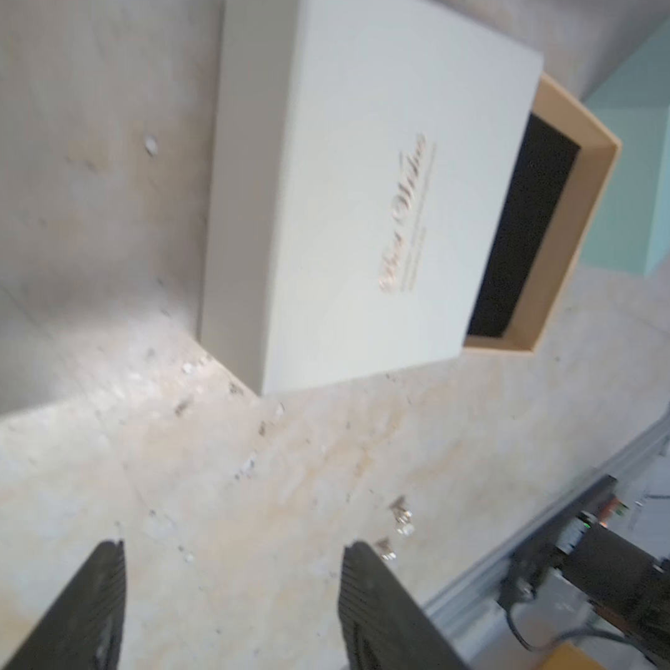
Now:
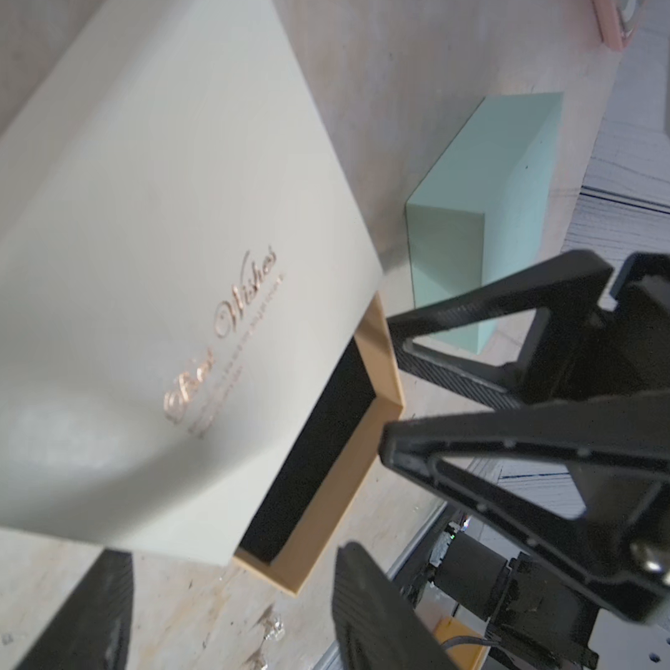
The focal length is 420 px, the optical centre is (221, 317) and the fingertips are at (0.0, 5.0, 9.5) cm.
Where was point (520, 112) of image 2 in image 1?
out of view
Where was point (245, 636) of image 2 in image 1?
[379, 514]
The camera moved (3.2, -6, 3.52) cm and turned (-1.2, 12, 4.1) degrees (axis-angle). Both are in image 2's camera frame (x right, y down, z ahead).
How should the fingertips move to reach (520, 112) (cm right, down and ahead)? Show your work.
In image 1: out of view, so can't triangulate
Estimated depth ≈ 20.9 cm
Right of the camera ≈ 14.8 cm
Down from the camera ≈ -9.6 cm
Offset = (right, down, depth) − fingertips = (14.8, -9.6, 20.9) − (0.0, 5.0, 9.5) = (14.8, -14.6, 11.4) cm
Between the fingers? no
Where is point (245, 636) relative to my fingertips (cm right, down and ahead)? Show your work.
In image 1: (379, 514)
Lens distortion: small
Corrected for the turn = (379, 514) rotated by (1.2, -12, -4.1) degrees = (296, 485)
Parallax in y = 485 − 636 = -151 px
Pixels from centre = 485 − 317 = 168 px
Depth = (focal length × move down − pixels from centre × move ahead) / parallax = (420 × (-6) − 168 × 3.52) / (-151) = (-2520 − 591.36) / (-151) = -3111.36 / (-151) = 20.6 cm
Right of the camera ≈ 1.1 cm
Down from the camera ≈ 14.6 cm
Offset = (right, down, depth) − fingertips = (1.1, 14.6, 20.6) − (0.0, 5.0, 9.5) = (1.1, 9.6, 11.1) cm
Between the fingers? no
